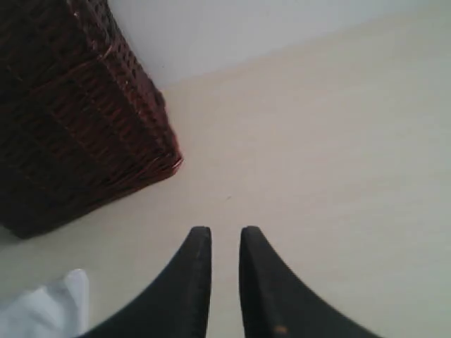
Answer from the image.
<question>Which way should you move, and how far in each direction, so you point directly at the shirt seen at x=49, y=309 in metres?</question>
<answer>left 0.211 m / down 0.257 m</answer>
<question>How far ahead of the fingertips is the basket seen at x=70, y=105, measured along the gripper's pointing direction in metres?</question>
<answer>approx. 0.283 m</answer>
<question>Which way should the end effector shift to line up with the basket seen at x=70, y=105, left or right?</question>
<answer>left</answer>
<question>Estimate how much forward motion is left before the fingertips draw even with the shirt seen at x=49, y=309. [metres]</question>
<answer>approx. 0.238 m</answer>
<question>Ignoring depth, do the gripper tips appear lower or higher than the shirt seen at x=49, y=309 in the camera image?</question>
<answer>higher</answer>
